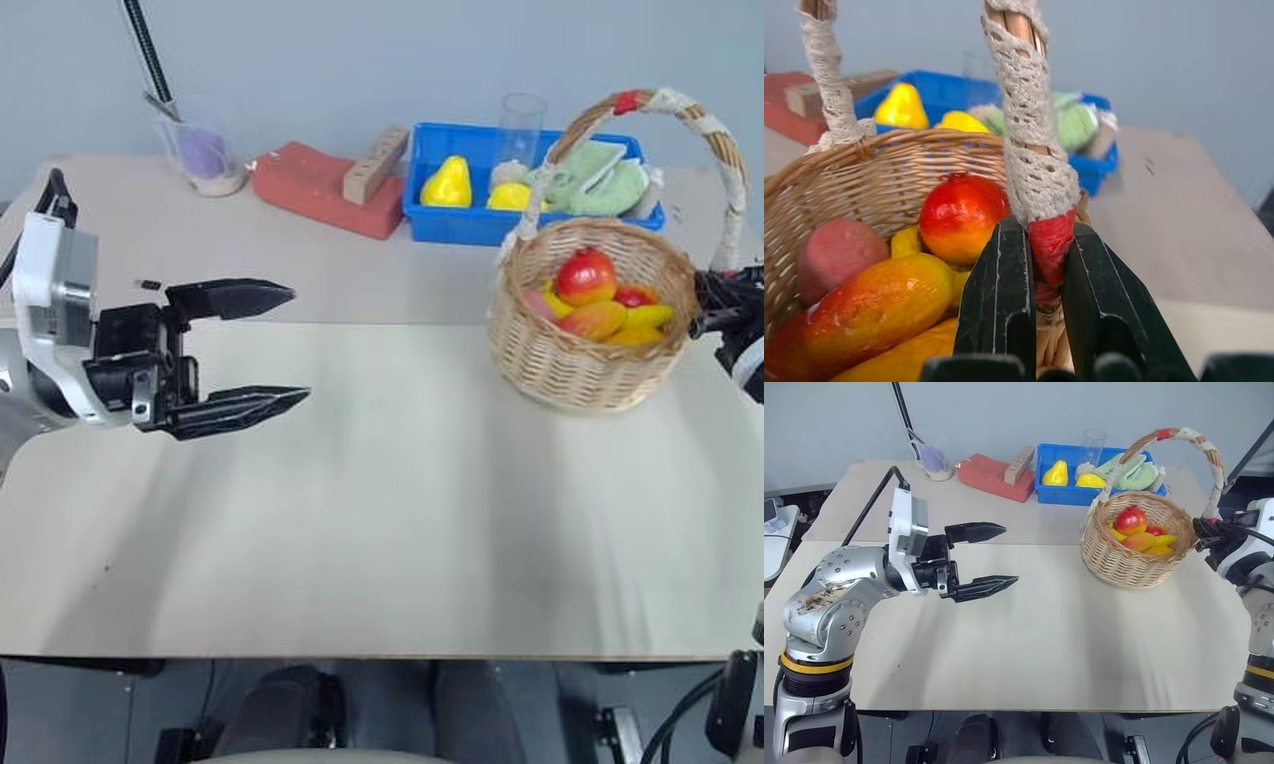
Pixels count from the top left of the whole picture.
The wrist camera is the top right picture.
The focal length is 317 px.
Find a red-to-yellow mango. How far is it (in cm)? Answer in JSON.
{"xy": [862, 305], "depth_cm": 16.3}
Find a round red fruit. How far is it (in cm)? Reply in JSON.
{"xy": [962, 216], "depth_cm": 21.3}
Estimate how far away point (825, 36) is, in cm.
19.5
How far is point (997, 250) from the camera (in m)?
0.073
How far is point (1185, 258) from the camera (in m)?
0.352
